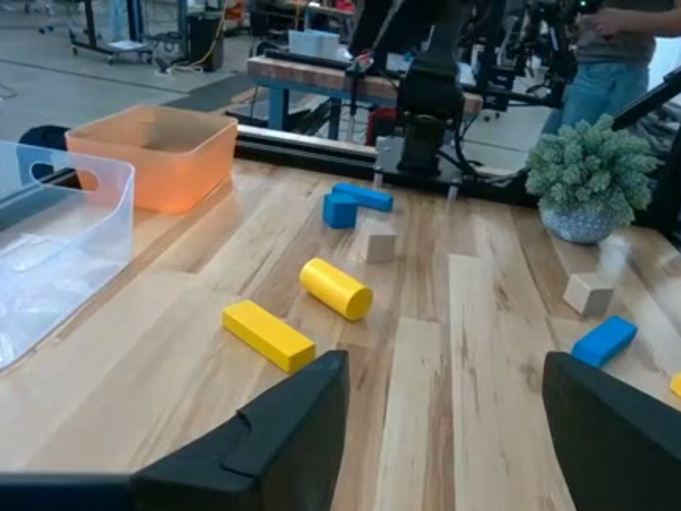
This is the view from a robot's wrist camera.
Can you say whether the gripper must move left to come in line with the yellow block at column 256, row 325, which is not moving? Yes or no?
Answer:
yes
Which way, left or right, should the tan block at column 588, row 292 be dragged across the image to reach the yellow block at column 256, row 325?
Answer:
left
